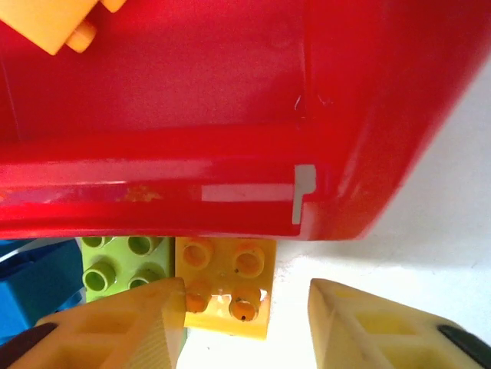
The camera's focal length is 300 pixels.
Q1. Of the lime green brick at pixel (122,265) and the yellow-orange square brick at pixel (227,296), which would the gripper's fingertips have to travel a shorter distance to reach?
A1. yellow-orange square brick

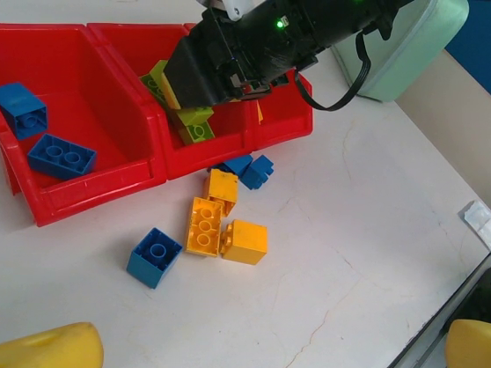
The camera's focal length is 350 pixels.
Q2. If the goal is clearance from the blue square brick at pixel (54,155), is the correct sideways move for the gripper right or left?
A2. right

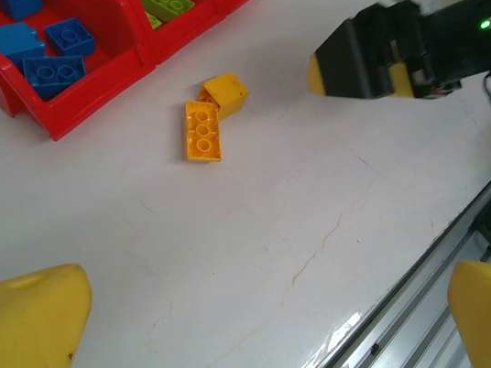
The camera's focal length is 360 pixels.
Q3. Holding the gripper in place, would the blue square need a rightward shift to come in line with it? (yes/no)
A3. yes

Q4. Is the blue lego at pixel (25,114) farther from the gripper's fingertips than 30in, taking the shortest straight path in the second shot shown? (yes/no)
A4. no

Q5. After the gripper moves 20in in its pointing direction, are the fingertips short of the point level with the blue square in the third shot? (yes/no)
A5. no

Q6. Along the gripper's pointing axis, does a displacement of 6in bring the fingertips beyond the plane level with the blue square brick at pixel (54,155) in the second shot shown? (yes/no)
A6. no

